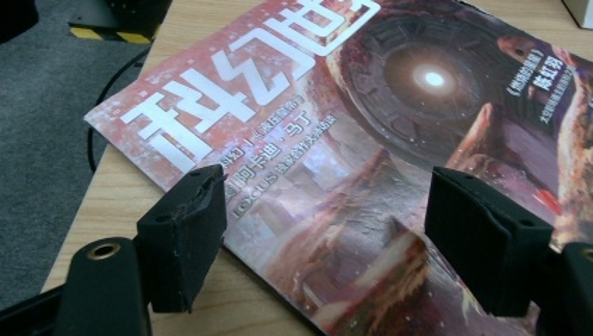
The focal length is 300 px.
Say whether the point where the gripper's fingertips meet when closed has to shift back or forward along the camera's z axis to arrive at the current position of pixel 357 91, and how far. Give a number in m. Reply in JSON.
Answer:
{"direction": "forward", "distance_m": 0.038}

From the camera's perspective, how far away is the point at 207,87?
0.15m

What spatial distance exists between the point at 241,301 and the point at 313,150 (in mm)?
67

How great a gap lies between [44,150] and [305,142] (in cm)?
94.2

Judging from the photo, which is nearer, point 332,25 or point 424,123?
point 424,123

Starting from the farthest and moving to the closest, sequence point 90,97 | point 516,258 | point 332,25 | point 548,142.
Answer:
point 90,97 → point 332,25 → point 548,142 → point 516,258

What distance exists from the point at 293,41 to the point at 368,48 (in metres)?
0.04

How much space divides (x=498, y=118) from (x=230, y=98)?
131mm

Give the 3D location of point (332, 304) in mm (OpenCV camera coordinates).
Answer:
(12, 46, 102)

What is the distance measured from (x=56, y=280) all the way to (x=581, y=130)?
0.743 feet

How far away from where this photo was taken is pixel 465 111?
0.487 ft

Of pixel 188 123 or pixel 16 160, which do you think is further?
pixel 16 160

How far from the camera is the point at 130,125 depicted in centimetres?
13.3

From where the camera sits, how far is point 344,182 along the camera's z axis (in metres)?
0.13

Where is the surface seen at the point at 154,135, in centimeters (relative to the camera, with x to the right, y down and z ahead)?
(-6.1, -1.4, 13.1)

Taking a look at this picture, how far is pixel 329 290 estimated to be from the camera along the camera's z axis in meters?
0.10

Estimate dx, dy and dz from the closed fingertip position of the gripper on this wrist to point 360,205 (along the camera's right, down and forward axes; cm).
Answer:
(1.5, 0.8, 0.9)

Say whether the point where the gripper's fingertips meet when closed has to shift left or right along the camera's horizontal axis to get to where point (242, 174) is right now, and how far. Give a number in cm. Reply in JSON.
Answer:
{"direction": "left", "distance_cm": 3.2}

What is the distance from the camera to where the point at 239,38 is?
16.6 cm

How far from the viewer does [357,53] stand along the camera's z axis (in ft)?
0.54

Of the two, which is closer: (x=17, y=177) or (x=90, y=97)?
(x=17, y=177)

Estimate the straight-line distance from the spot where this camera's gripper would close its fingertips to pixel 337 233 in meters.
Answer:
0.02

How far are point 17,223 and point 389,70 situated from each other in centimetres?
90.1

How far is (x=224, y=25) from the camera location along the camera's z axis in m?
0.18

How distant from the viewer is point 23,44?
977mm

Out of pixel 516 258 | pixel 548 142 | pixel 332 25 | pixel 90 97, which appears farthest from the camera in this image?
pixel 90 97

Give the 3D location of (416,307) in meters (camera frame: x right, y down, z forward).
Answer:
(0.041, 0.048, 0.103)
